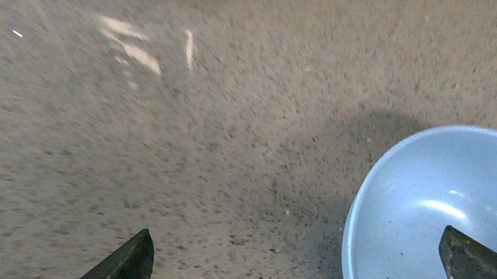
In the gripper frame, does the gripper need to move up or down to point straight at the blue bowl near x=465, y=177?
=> Shift down.
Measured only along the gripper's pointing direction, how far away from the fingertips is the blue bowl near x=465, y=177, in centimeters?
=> 9.3 cm.
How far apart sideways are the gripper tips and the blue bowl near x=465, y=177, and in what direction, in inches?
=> Best guess: 4.4 in to the right.
